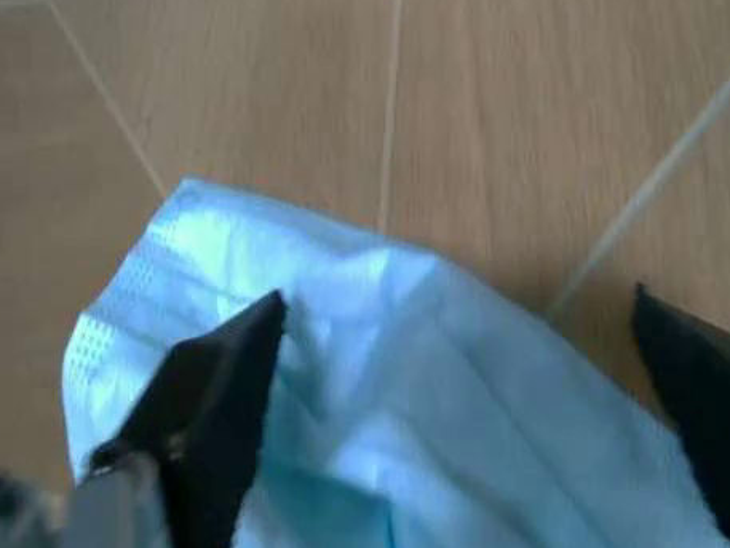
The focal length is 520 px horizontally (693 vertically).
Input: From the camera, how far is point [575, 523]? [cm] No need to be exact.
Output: Approximately 11 centimetres.
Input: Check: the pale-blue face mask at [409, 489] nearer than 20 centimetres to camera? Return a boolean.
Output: True
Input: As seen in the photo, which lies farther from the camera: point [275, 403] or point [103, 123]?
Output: Point [103, 123].
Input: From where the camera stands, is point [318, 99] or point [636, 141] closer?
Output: Point [636, 141], by the look of it.
